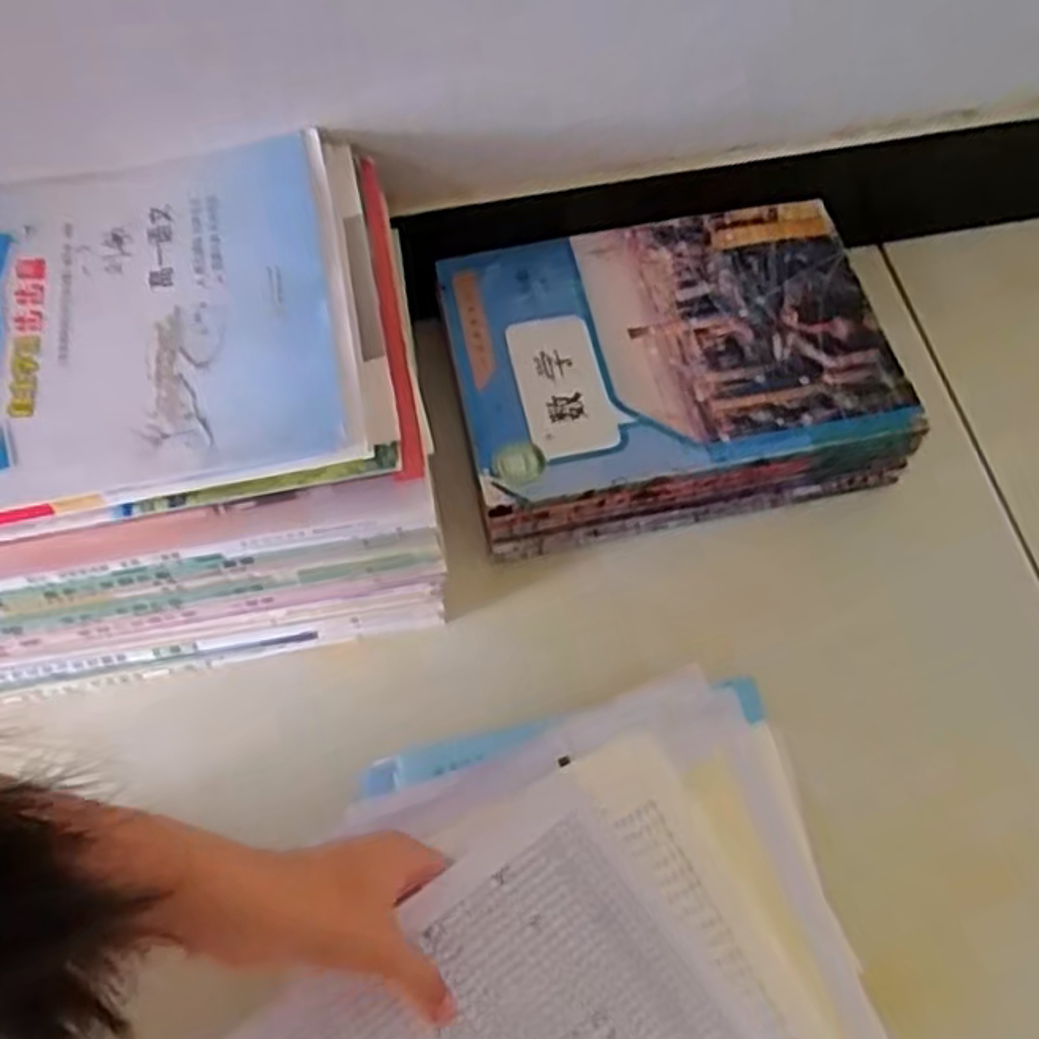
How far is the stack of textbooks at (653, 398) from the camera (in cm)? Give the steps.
Edge pixels: (464, 423), (888, 338)
Physical size: about 27.0 cm
Apparent size = sqrt((888 - 464)^2 + (423 - 338)^2) = 432 px
Focal length: about 970 px
Distance = focal length * physical size / apparent size = 970 * 27.0 / 432 = 60.6 cm
